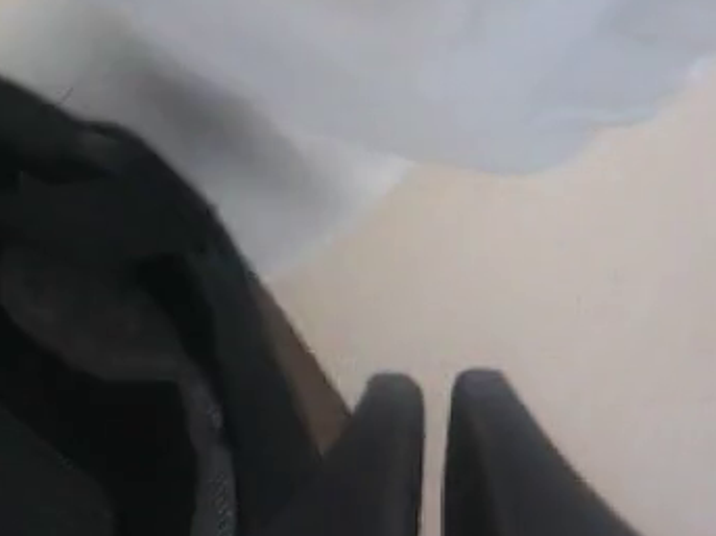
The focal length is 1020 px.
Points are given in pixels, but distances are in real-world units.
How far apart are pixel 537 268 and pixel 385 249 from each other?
0.216ft

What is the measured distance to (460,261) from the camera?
429 millimetres

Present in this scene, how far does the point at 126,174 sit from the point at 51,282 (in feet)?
0.107

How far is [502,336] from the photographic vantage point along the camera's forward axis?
1.389ft

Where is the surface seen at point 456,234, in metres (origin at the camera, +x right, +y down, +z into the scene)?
(0.041, -0.014, 0.431)

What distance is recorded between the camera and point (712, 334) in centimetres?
43.7

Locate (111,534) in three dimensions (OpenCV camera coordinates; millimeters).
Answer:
(-81, 88, 357)

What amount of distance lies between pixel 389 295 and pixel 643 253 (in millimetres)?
115

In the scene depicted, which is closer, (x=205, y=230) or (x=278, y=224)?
(x=205, y=230)

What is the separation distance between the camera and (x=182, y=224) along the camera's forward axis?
0.848 ft

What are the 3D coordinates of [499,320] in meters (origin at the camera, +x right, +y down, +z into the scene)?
(0.059, 0.022, 0.425)

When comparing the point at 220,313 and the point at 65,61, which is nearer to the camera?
the point at 220,313

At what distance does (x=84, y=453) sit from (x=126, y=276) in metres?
0.115

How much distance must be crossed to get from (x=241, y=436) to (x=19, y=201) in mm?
82

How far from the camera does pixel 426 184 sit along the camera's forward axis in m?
0.435

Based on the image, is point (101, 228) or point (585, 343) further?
point (585, 343)

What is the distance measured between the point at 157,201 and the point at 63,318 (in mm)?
37

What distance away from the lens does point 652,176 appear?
1.476 ft

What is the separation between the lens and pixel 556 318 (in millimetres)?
429

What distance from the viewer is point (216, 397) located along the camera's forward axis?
0.261 m

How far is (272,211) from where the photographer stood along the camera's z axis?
400 mm
